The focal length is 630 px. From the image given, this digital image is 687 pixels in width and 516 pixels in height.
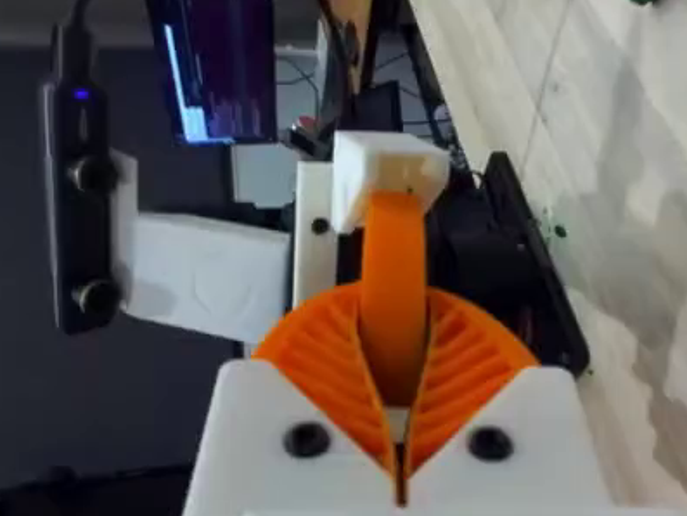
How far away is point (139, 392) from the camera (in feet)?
10.212

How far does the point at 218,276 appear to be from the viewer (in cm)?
31.5

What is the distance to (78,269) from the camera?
324 mm

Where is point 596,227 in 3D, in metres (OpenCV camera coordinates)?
(0.163, -0.020, 0.401)

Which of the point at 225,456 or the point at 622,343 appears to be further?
the point at 622,343

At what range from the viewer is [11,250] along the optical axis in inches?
128.69

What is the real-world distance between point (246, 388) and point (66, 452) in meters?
3.220

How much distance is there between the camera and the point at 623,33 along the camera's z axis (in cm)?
36.5

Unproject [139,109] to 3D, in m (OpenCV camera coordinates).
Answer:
(-1.126, -0.820, 3.599)

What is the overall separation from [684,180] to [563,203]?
129mm

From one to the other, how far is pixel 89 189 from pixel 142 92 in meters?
3.571

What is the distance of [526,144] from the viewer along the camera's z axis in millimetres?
499

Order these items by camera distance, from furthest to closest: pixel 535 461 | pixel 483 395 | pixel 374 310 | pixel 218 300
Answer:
pixel 218 300 > pixel 374 310 > pixel 483 395 > pixel 535 461

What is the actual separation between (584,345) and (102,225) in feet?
1.009

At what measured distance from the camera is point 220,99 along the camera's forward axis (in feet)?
9.058

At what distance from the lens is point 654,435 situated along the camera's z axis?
13.65 inches

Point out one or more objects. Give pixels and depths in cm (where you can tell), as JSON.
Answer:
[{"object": "wedge", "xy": [393, 288], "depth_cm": 18.1}, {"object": "holder", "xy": [374, 172]}]

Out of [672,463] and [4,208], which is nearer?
[672,463]
